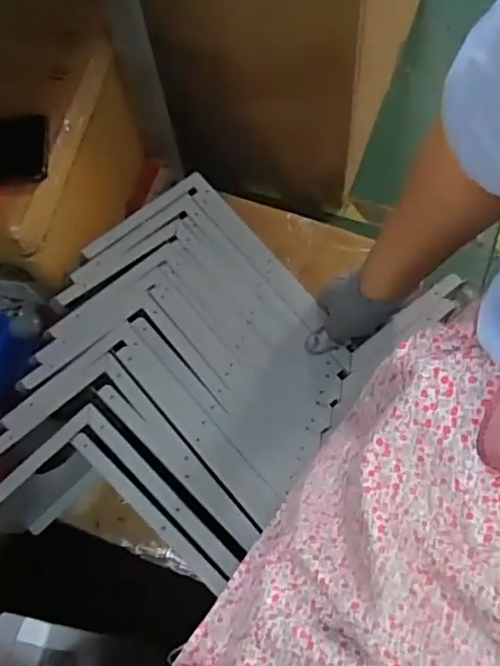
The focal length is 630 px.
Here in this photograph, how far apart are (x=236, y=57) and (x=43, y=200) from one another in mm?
369

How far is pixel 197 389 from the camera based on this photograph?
616 mm

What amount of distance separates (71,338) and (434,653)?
0.444 meters

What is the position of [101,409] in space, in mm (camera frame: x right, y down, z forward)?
(-143, 75, 611)

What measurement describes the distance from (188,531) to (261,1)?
0.598 metres

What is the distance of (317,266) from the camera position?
83.8 centimetres

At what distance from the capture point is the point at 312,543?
396 mm

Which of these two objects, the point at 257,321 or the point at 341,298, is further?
the point at 257,321

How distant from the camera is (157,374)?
621mm

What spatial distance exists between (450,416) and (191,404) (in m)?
0.318

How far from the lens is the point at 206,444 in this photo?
1.958 ft

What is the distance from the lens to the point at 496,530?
0.326 metres

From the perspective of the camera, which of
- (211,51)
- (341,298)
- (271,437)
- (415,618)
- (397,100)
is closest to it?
(415,618)

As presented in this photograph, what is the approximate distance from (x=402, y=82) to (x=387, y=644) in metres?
1.142

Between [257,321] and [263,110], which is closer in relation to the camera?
[257,321]

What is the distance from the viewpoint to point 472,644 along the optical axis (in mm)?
339

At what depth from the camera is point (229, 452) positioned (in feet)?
1.946

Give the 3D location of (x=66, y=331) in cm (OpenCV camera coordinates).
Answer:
(-18.5, 0.0, 63.9)

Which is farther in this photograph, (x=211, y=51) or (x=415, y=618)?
(x=211, y=51)

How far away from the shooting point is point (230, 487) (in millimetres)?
582

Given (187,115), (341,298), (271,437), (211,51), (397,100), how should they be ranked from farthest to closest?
(397,100), (187,115), (211,51), (271,437), (341,298)

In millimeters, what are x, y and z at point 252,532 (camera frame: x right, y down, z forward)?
(2, 182, 565)

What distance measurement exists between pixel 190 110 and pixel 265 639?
0.728 metres
